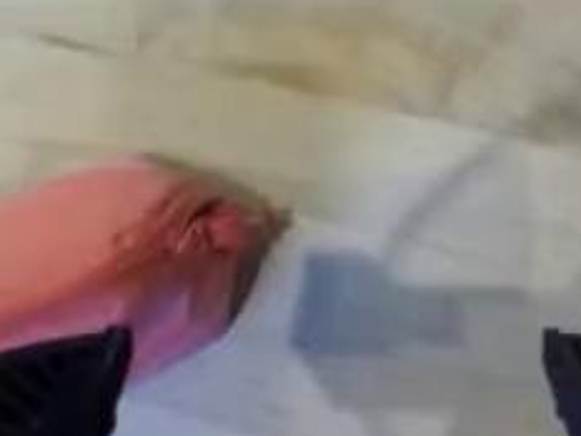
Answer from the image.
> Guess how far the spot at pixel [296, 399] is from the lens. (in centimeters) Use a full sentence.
The spot at pixel [296, 399] appears at a camera distance of 35.4 cm.
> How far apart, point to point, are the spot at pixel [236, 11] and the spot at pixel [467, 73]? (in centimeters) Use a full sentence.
The spot at pixel [236, 11] and the spot at pixel [467, 73] are 9.0 cm apart.
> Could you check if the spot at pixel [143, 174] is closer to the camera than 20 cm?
No.
